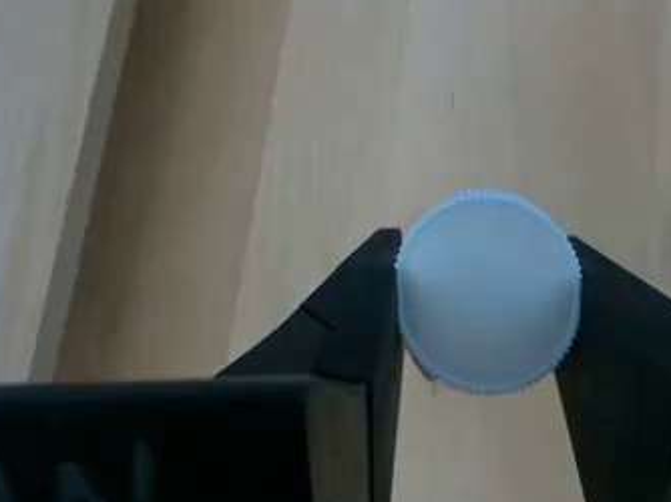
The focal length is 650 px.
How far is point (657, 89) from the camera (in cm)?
22.7
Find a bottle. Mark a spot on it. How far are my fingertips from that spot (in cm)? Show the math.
Where the fingertips would meet: at (487, 269), depth ≈ 11.0 cm
Bottle: at (487, 288), depth ≈ 8.6 cm
Ahead = object depth - fingertip depth = 8.6 - 11.0 = -2.4 cm
Right of the fingertips ≈ -0.2 cm
Down from the fingertips ≈ -0.2 cm
Straight-line distance = sqrt(ahead^2 + right^2 + down^2) = sqrt((-2.4)^2 + (-0.2)^2 + (-0.2)^2) = 2.4 cm
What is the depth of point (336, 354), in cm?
6.5
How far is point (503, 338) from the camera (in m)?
0.084
